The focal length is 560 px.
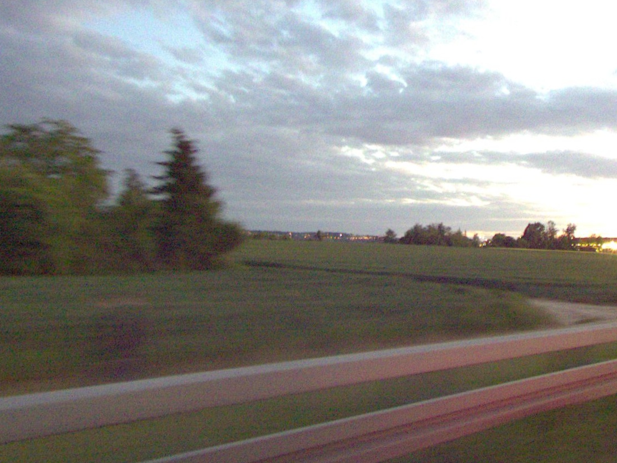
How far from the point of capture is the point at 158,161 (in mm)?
41269

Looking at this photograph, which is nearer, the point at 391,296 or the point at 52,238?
the point at 391,296

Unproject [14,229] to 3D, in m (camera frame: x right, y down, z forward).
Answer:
(-15.04, -0.03, 31.29)

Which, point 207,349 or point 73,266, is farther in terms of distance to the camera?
point 73,266

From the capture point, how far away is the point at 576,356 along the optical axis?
26.1 ft

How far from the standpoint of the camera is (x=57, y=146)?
51.3m

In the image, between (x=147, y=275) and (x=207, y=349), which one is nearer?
(x=207, y=349)

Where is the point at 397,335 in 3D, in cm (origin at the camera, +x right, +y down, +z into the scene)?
(238, 268, 1452)

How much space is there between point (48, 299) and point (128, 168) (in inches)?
1154

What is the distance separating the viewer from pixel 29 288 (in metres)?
22.5

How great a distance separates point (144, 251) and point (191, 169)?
259 inches

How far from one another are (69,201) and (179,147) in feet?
27.1

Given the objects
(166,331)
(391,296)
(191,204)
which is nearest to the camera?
(166,331)

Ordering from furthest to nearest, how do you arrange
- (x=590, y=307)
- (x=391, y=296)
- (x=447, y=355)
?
(x=590, y=307), (x=391, y=296), (x=447, y=355)

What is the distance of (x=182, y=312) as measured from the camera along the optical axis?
1459 centimetres

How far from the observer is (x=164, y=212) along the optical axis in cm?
3758

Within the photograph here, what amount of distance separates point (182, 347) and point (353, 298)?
784 centimetres

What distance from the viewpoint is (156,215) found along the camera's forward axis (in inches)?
1478

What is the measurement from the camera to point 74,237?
33.6m

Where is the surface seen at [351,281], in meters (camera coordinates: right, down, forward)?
(2.14, 2.37, 27.39)

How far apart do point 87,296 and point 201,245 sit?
18.6 metres

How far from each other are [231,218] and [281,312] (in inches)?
968

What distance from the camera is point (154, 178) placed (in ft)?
133
